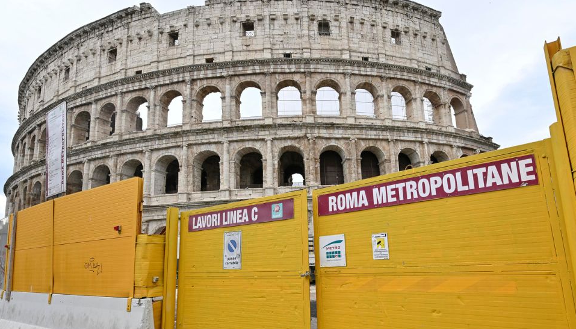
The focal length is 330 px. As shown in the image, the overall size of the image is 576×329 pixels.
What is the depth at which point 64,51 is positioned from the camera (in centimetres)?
2953

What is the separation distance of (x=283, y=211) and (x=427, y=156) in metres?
19.5

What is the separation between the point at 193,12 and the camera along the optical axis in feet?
82.0

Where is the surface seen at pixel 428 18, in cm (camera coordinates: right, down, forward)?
(1109, -1141, 2633)

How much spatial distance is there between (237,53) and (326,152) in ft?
30.3

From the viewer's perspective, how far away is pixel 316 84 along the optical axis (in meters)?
22.8

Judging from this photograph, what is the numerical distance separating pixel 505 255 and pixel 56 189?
1332 cm

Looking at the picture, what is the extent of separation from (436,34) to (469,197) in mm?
26815

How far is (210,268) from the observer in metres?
5.61

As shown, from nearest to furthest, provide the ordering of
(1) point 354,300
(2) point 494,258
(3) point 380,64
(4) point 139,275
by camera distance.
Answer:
1. (2) point 494,258
2. (1) point 354,300
3. (4) point 139,275
4. (3) point 380,64

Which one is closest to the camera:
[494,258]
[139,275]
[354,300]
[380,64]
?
[494,258]

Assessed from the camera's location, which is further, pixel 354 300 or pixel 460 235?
pixel 354 300

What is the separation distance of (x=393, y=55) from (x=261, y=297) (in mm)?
23227

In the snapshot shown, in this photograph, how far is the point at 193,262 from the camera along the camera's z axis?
5.93m

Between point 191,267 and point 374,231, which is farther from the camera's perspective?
point 191,267

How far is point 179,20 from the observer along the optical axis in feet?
82.3

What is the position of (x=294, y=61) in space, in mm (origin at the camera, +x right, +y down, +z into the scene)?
(459, -6876, 22897)

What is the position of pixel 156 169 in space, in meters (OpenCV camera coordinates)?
(-8.51, 0.33, 22.39)

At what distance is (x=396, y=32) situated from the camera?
25.5 meters

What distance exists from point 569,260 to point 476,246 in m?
0.74

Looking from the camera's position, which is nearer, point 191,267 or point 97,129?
point 191,267

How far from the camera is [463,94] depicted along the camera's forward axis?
83.2 ft

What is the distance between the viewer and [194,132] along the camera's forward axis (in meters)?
21.9
